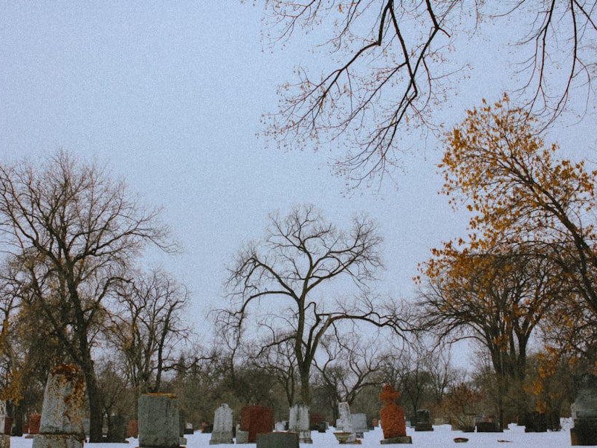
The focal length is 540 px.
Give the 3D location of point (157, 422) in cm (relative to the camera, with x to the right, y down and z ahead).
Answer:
(-234, 329, 890)

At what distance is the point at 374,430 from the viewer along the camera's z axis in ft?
158

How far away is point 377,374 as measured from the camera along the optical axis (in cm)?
6500

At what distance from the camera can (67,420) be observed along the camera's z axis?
709 cm

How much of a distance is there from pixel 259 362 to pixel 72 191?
31.0 metres

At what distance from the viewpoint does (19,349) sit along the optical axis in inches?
849

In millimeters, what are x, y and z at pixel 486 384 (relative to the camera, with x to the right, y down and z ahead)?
(10980, 9392, 32097)

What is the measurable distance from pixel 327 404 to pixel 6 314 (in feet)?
188

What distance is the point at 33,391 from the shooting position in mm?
39450

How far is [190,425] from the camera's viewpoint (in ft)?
150

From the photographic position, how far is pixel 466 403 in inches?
1365

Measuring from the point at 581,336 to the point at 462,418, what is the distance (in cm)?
2263

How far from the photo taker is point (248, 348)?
48.8 meters

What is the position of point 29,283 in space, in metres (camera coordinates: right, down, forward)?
(-10.16, 2.26, 19.99)

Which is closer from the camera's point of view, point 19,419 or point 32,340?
point 32,340

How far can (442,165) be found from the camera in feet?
39.0

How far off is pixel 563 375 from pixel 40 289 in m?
19.5

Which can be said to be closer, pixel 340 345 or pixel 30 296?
pixel 30 296

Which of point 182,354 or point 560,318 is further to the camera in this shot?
point 182,354

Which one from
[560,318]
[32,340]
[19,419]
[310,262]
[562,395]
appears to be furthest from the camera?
[19,419]

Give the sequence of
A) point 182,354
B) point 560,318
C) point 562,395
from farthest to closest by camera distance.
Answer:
1. point 182,354
2. point 562,395
3. point 560,318

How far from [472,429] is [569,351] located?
21.6 meters

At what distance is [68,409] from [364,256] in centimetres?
2111
